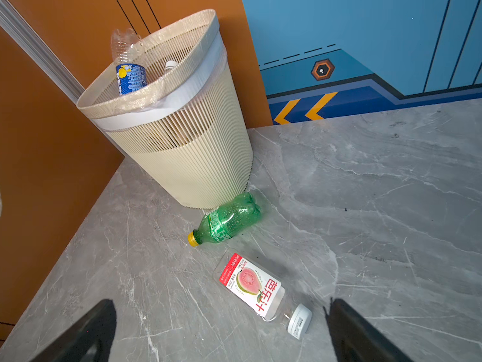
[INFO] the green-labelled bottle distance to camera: 16.1 inches
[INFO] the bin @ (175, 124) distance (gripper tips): 10.7 inches
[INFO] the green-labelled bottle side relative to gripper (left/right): Right
